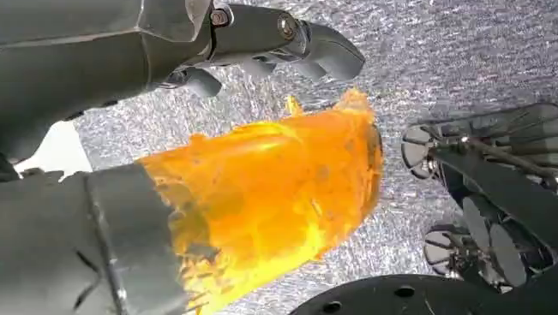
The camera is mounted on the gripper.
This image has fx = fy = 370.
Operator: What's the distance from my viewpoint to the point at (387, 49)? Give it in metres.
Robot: 0.607 metres or so.
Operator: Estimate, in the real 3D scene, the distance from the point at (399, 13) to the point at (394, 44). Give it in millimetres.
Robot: Somewhere around 48 millimetres.
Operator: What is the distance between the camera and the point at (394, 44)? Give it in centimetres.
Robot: Close to 59.9 centimetres.
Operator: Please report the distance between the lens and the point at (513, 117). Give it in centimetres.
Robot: 54.2 centimetres from the camera.
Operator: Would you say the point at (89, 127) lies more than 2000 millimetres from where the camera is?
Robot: no
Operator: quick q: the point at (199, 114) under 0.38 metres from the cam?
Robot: no
